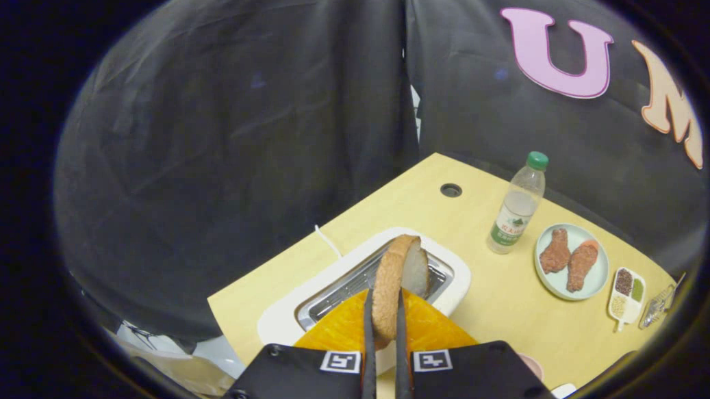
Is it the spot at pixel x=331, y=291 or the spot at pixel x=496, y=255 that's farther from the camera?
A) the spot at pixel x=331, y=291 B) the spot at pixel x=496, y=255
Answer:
B
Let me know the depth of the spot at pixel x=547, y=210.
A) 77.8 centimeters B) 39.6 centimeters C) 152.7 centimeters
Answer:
B
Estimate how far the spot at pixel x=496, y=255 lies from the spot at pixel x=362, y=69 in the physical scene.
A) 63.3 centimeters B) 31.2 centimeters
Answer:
A
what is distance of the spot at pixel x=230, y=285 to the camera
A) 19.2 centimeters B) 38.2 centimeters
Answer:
B
